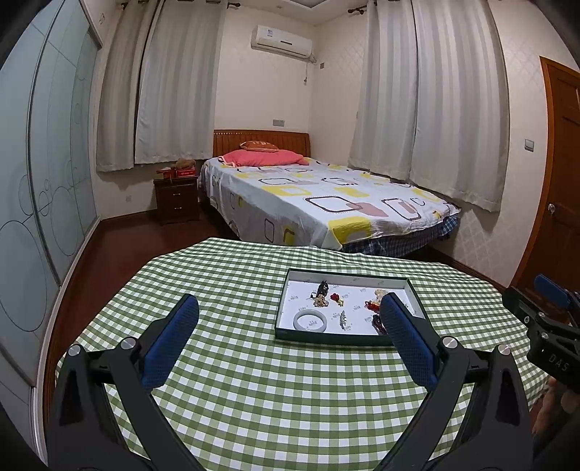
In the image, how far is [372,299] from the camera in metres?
0.515

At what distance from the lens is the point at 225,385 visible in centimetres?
28.9

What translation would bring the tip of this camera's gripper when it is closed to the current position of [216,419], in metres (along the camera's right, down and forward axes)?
(-0.107, 0.237, 0.098)

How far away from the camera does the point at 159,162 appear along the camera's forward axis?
2030 millimetres

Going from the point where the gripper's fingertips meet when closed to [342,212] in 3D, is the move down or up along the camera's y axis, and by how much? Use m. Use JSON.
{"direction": "up", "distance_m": 0.127}

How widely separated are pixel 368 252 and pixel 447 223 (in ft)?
3.252

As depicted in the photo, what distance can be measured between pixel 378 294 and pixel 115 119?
103.62 inches

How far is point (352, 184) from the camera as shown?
60.56 inches

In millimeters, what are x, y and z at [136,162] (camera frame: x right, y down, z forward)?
(-1594, -743, 1839)

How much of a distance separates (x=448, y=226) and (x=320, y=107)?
2.280 metres

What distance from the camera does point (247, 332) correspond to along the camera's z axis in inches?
16.02

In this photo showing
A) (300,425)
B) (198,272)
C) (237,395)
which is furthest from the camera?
(198,272)

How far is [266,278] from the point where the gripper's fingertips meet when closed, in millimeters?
463

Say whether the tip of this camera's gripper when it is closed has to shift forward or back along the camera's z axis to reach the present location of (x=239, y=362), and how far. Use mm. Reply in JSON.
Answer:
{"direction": "forward", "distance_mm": 206}

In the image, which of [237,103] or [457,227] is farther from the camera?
[237,103]

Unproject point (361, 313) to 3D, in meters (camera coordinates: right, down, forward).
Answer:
(0.162, 0.182, 0.467)

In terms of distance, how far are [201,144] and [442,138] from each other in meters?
2.390

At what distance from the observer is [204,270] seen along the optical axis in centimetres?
59.1

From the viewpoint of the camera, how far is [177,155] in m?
2.129

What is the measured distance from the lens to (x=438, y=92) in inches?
50.88

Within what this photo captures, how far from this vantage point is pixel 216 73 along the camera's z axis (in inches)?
75.34

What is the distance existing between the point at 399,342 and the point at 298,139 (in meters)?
3.148

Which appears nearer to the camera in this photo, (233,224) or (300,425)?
(300,425)

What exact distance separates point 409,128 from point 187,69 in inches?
92.66

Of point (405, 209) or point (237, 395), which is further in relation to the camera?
point (405, 209)

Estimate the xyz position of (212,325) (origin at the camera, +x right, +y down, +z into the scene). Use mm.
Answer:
(-160, 187, 412)

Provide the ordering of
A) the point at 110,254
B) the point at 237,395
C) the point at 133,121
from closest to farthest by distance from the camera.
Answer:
the point at 237,395 → the point at 110,254 → the point at 133,121
